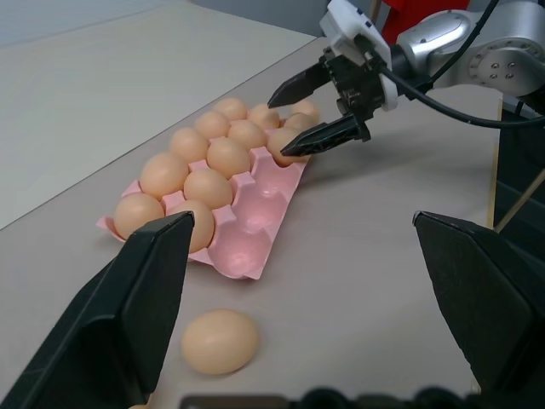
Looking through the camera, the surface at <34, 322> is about 23 cm away.
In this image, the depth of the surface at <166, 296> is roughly 8 cm.
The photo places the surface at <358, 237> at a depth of 31 cm.
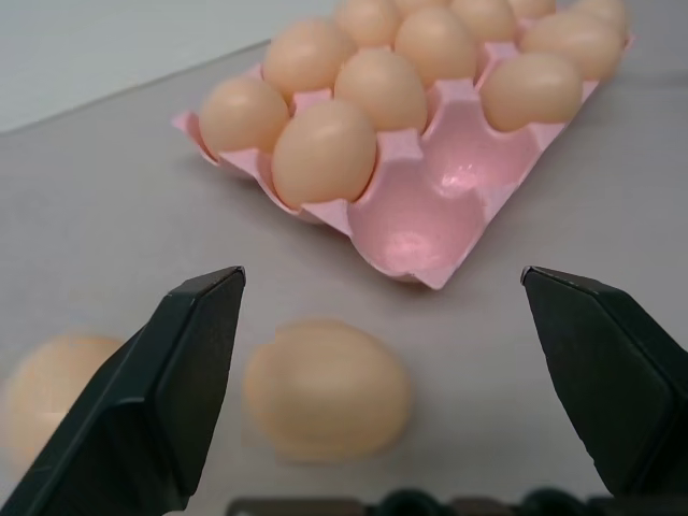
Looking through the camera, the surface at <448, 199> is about 17 cm away.
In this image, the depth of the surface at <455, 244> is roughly 16 cm.
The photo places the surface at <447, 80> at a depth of 20 cm.
